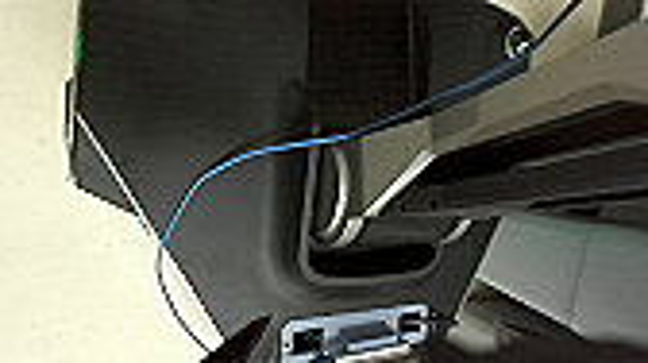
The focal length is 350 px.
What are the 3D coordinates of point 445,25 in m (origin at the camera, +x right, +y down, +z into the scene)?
(0.179, -0.231, 0.515)

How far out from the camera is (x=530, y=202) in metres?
0.214

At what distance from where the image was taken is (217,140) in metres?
0.365

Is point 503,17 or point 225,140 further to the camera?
point 503,17

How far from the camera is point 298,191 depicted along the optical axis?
377 millimetres

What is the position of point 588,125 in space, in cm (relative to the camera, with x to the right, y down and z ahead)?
(13.4, -2.8, 17.7)

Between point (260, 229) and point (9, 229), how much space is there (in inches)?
18.56

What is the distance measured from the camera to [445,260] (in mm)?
518

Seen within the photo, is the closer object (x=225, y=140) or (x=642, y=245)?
(x=225, y=140)

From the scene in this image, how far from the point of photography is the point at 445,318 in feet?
1.694

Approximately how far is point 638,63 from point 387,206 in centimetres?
21.5

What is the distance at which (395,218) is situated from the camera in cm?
36.2

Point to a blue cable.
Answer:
(252,156)

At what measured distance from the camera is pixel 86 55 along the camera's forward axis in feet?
1.068

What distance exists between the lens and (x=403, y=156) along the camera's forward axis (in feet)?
0.978

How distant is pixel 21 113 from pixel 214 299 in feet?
1.510

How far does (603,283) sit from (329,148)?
2.019 feet

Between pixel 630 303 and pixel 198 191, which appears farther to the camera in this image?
pixel 630 303
